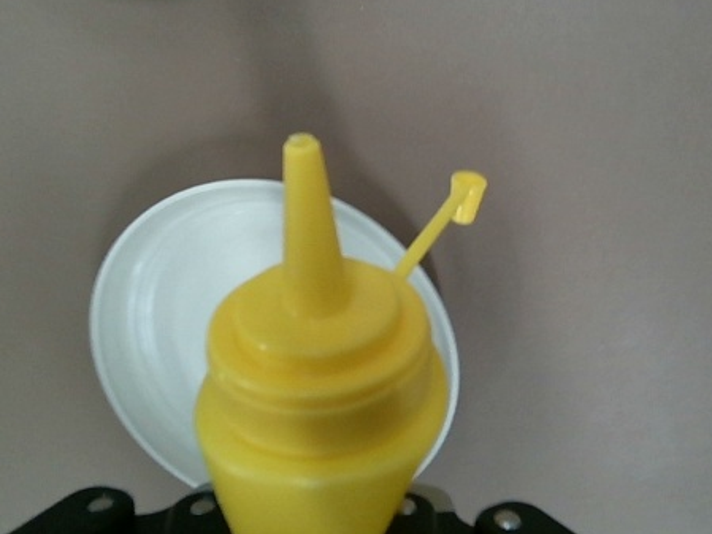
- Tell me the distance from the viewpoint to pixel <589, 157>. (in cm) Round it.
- 28cm
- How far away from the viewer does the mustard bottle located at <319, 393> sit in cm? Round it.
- 9cm
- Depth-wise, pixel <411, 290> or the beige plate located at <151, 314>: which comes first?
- pixel <411, 290>
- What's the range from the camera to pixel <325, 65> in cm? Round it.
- 29cm
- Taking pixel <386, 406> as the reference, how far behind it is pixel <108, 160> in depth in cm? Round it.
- 25cm
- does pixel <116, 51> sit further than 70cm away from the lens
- no
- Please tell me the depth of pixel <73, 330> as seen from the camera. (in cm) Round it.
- 38cm
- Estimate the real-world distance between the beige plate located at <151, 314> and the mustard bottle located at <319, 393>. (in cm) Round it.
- 28cm
